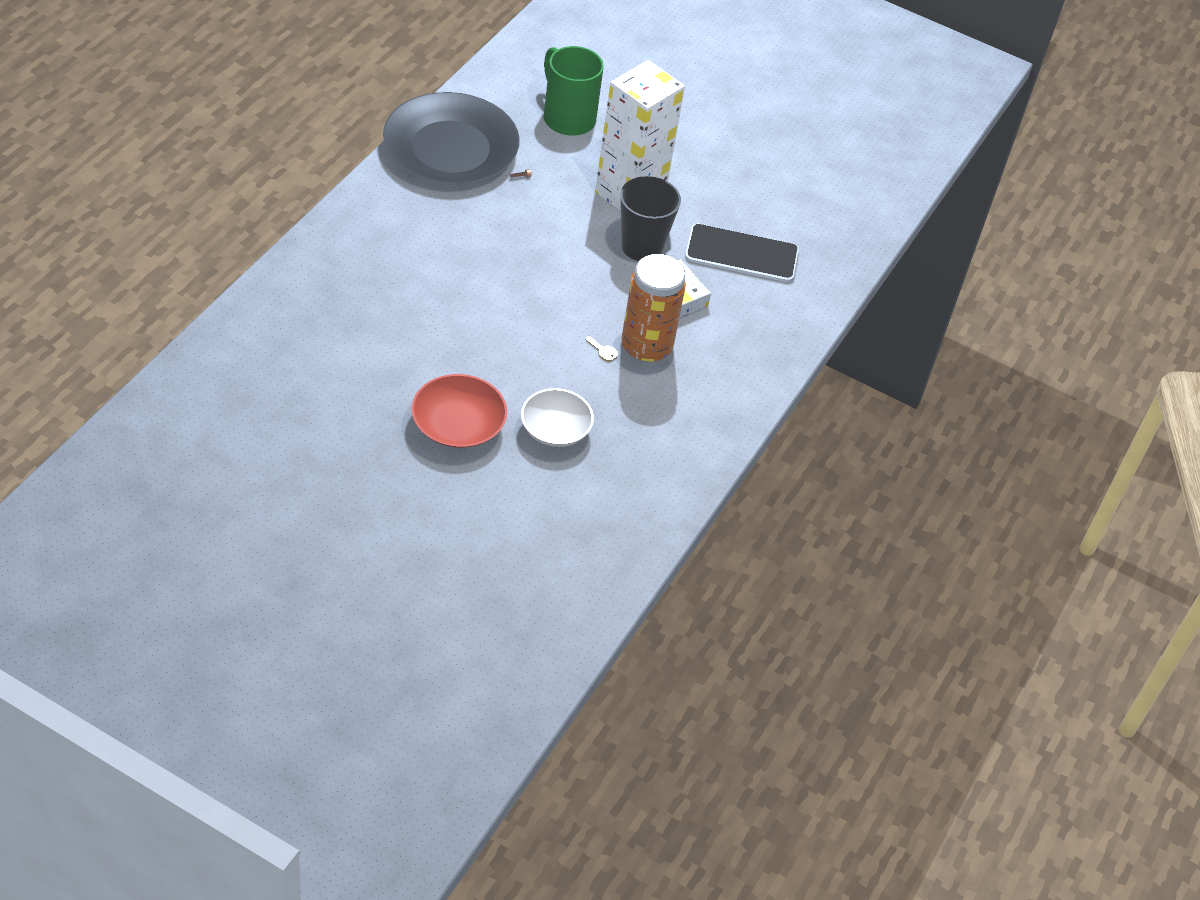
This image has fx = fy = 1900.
The straight-line distance between the jar at <653, 307> and the bowl at <459, 410> is 0.3 m.
The z-distance from the camera to the jar at <653, 307> is 2.4 m.
The depth at the bowl at <459, 410> is 2.4 m.
